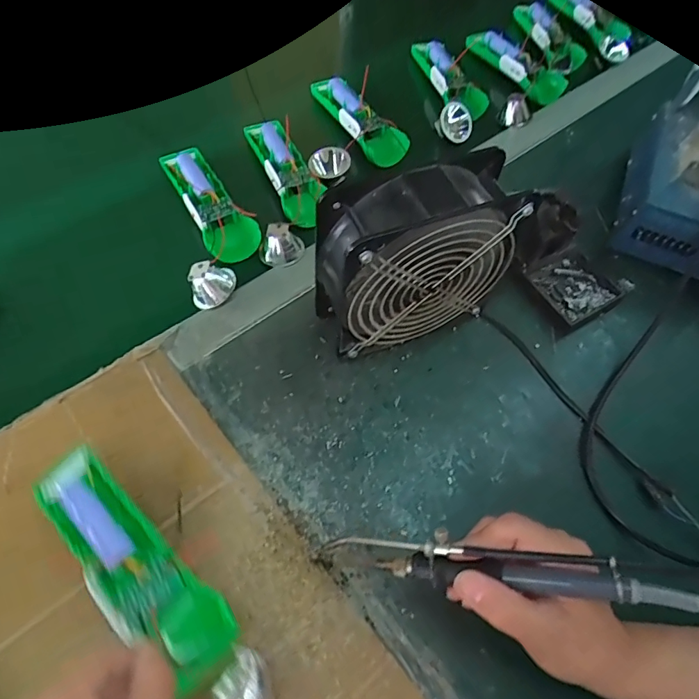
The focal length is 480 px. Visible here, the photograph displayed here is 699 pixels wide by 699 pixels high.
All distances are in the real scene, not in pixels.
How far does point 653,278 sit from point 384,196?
28.1 cm

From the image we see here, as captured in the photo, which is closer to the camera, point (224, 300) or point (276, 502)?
point (276, 502)

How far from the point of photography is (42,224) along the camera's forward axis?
556mm

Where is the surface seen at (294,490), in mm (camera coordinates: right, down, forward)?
(-41, 103, 354)

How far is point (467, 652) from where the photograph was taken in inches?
12.34

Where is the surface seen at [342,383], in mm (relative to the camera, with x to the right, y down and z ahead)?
(-6, 28, 399)

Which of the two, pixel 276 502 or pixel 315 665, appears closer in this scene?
pixel 315 665

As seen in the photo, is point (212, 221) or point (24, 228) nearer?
point (212, 221)

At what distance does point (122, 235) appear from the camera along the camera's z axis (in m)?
0.58

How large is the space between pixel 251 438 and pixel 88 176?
0.40 m

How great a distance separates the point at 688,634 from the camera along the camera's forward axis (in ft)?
0.93

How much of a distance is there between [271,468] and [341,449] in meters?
0.06

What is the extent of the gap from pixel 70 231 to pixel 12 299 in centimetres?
10.1

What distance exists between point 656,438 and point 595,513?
0.835 feet

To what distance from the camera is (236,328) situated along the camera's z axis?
41.0 cm

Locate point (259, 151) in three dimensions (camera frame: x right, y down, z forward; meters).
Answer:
(-0.091, -0.201, 0.490)

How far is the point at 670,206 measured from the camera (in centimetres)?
38.0

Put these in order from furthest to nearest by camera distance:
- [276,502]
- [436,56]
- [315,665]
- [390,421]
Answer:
1. [436,56]
2. [390,421]
3. [276,502]
4. [315,665]

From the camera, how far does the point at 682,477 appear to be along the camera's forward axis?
0.56m

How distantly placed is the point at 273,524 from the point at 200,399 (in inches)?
4.44

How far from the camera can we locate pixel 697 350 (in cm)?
42.7

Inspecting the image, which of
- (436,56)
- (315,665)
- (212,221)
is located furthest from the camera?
(436,56)

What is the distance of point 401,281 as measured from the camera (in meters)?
0.33
